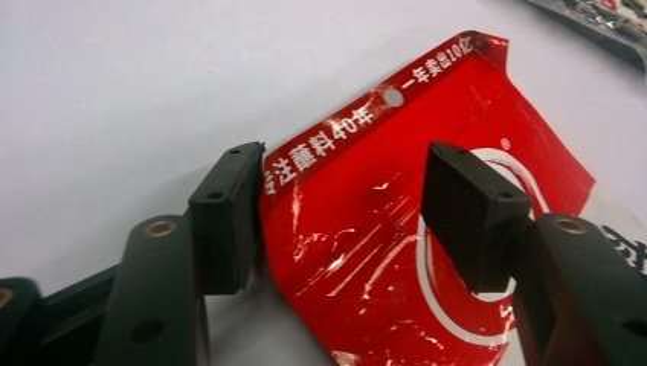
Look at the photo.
the red packet located at [382, 212]-to-point at [290, 16] depth gap: 4.4 cm
the point at [411, 93] depth: 13.1 cm
far object the point at [261, 218] vs the point at [60, 119]: The point at [60, 119]
real distance the red packet located at [382, 212] to the point at [411, 93]: 5.1 cm
the point at [348, 95] to the point at [261, 218] straight line: 8.1 cm
front-most of the point at [348, 95], the point at [611, 25]: The point at [348, 95]
the point at [334, 35] distance from lens: 15.8 cm
